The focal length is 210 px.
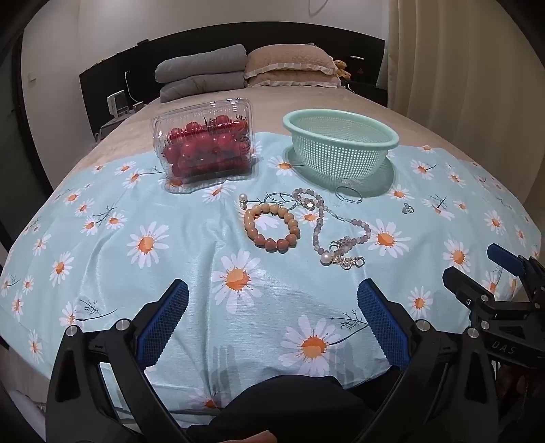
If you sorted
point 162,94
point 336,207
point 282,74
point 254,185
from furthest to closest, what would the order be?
point 282,74
point 162,94
point 254,185
point 336,207

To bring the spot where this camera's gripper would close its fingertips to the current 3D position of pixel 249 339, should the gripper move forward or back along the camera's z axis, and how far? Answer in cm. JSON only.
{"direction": "forward", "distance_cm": 3.2}

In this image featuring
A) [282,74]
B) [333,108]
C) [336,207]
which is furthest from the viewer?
[282,74]

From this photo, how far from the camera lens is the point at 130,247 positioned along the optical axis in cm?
22.0

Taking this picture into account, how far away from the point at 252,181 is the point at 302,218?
0.11 meters

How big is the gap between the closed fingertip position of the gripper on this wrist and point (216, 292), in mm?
85

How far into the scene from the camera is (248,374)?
143 mm

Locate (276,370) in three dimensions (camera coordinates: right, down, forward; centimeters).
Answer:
(0.4, 12.7, 14.6)

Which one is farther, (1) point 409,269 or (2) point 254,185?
(2) point 254,185

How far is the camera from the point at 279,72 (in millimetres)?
1206

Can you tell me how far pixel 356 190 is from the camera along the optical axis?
0.31 metres

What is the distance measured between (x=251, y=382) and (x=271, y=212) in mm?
196

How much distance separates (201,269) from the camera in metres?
0.20

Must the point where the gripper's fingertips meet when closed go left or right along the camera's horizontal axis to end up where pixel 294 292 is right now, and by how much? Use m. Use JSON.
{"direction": "right", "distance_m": 0.021}

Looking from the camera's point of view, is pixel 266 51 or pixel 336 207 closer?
pixel 336 207

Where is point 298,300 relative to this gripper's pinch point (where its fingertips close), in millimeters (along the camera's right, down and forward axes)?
(25, 37, 52)

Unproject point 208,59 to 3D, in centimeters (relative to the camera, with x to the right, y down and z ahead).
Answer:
(-41.5, -106.4, 102.6)

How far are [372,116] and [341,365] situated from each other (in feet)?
2.63

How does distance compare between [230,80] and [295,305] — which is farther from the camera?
[230,80]

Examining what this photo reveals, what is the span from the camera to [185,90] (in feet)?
3.65

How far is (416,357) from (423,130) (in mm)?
943

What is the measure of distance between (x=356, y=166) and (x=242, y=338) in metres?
0.27

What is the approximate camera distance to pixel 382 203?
11.28 inches

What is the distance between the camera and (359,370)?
13.8 centimetres

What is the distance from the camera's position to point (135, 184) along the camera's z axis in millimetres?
332

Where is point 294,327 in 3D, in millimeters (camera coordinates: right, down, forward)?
(19, 93, 168)

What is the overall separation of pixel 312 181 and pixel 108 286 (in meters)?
0.33
